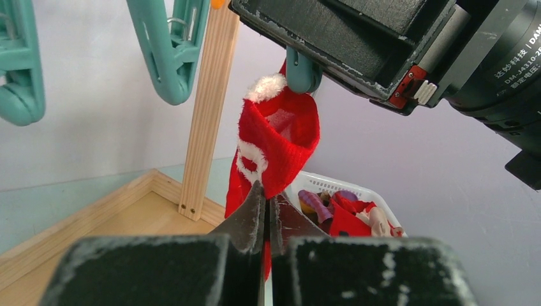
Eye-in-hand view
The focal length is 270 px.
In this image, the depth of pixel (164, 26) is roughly 10 centimetres.
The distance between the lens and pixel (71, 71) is 45 centimetres.
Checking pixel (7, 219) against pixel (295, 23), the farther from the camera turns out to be pixel (7, 219).
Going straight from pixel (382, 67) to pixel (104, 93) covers 53 centimetres.
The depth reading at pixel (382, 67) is 12 centimetres.
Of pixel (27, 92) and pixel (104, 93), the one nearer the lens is pixel (27, 92).
